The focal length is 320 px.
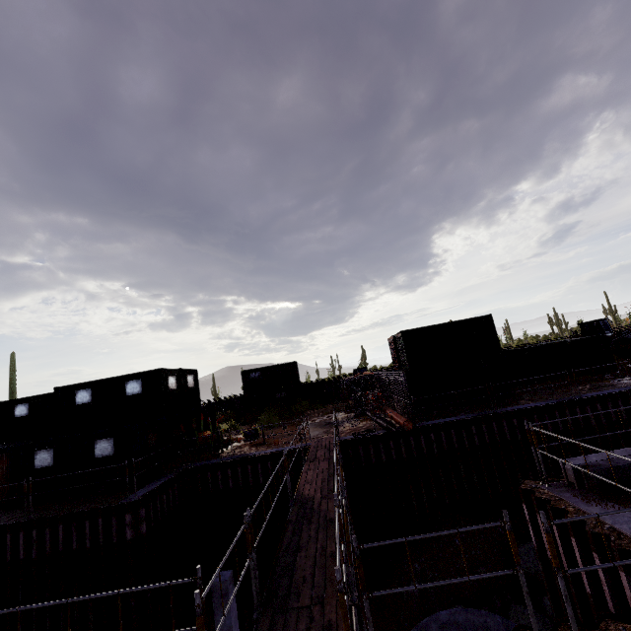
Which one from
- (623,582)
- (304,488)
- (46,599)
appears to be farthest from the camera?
(46,599)

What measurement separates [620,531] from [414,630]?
601 cm

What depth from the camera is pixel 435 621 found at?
848cm

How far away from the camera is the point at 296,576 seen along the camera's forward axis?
5465 millimetres

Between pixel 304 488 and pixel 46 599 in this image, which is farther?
pixel 46 599

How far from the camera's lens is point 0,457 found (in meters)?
14.6

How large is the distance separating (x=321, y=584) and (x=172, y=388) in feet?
51.6

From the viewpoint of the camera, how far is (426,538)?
46.6 ft

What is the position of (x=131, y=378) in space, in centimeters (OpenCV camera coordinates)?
(-1016, 346, 1744)

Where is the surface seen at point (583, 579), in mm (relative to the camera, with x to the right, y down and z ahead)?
(4839, 4767, 5703)

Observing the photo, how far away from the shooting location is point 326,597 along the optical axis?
15.9ft

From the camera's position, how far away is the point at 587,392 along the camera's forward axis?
16.3 m

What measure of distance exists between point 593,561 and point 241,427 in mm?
25935

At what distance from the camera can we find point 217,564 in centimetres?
1474

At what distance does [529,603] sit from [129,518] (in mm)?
12898

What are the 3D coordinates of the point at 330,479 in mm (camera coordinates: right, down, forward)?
(488, 5240, 10070)

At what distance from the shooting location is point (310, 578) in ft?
17.5

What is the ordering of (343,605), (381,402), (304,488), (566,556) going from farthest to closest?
(381,402), (304,488), (566,556), (343,605)

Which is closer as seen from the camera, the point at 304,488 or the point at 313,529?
the point at 313,529

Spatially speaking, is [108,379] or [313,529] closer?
[313,529]

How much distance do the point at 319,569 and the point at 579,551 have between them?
4686 millimetres

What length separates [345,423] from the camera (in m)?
20.1

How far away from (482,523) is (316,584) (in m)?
12.5
